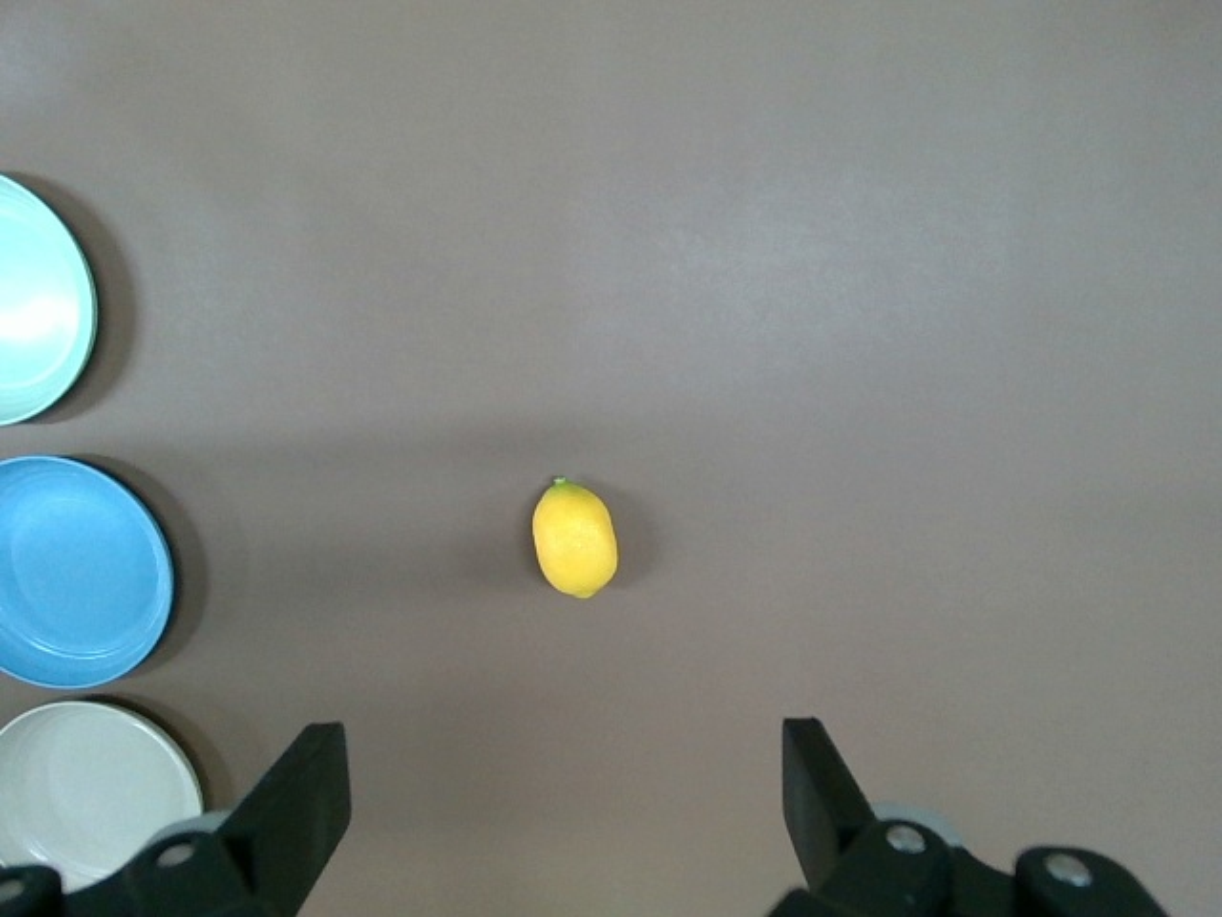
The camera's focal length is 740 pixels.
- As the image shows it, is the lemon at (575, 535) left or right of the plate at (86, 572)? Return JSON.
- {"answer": "right"}
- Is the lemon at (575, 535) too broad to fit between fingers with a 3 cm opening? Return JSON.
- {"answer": true}
